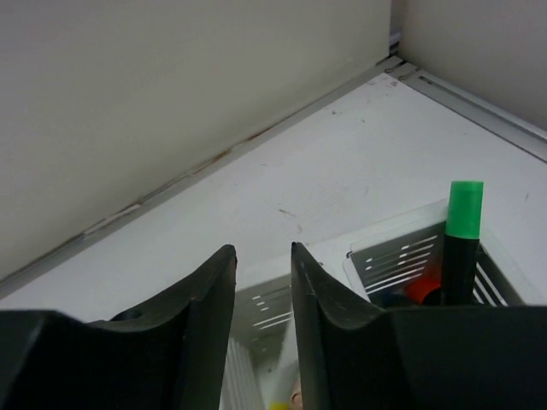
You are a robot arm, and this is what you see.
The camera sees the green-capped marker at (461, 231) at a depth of 18.5 centimetres.
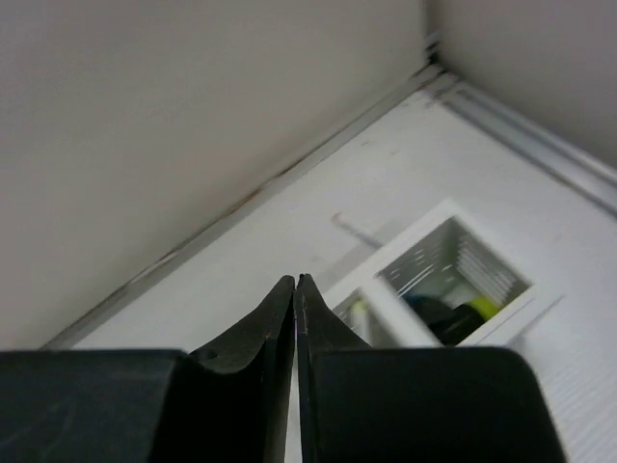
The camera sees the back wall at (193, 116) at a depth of 42.2 centimetres.
